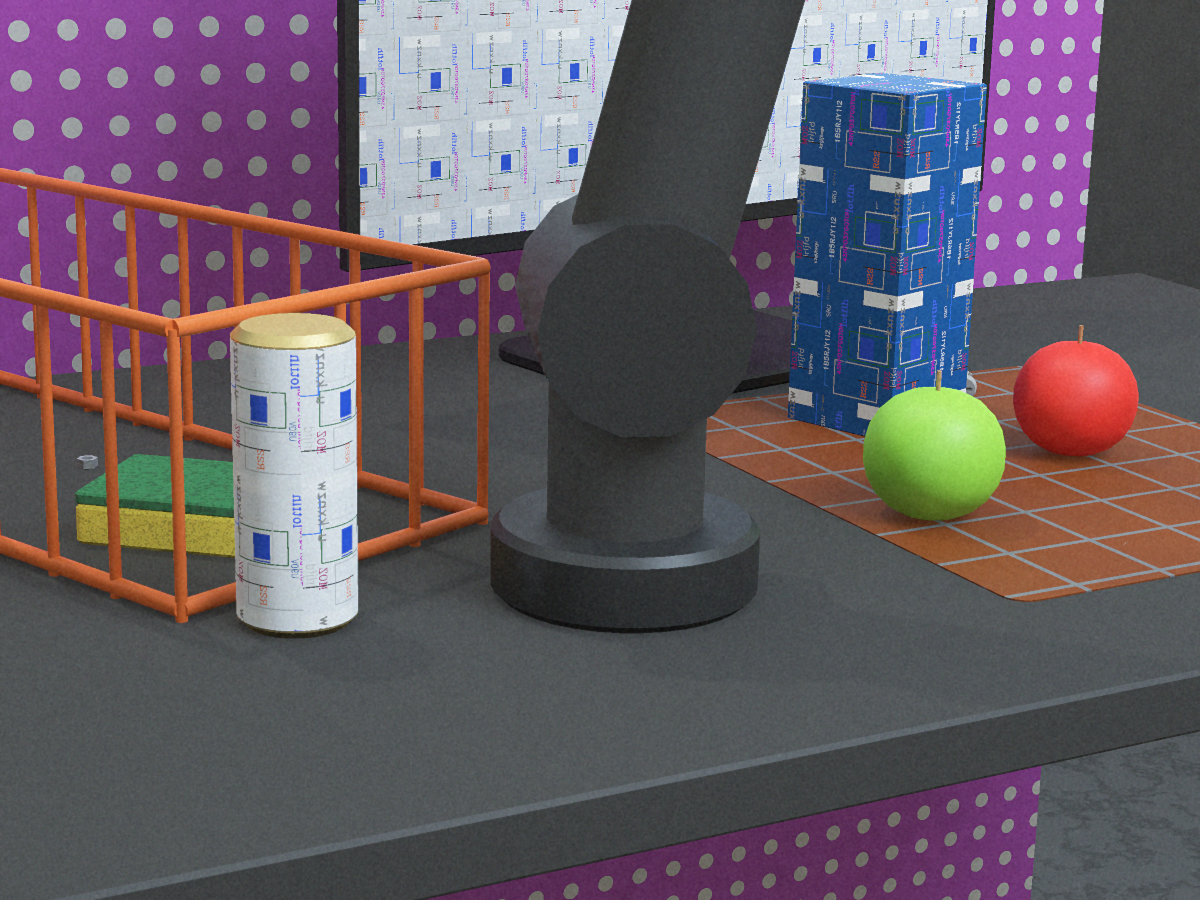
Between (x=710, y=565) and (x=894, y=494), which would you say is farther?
(x=894, y=494)

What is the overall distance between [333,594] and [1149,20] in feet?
8.001

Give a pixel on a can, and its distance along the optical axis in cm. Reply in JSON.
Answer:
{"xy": [294, 474], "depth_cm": 94.3}

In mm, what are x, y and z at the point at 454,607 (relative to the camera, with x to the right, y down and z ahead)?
(-66, 71, 1009)

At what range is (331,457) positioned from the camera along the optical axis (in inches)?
37.31

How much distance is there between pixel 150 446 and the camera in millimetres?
1253

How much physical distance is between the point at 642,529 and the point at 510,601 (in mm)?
68

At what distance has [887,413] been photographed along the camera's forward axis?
44.61 inches

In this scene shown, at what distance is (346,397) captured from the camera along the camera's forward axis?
949 millimetres

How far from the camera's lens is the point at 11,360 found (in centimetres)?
147.7

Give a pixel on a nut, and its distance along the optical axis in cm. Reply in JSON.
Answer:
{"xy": [87, 462], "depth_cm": 120.6}

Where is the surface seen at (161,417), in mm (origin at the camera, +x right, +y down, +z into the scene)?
(-251, -19, 1278)

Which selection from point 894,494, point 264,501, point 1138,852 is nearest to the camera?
point 264,501

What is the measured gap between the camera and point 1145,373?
1.472m

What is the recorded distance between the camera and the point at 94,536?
1080 mm

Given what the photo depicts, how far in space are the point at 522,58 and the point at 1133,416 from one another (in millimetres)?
414

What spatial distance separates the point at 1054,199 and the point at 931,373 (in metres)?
0.597

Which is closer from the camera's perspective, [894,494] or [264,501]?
[264,501]

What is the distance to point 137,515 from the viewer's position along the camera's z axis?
1.072 metres
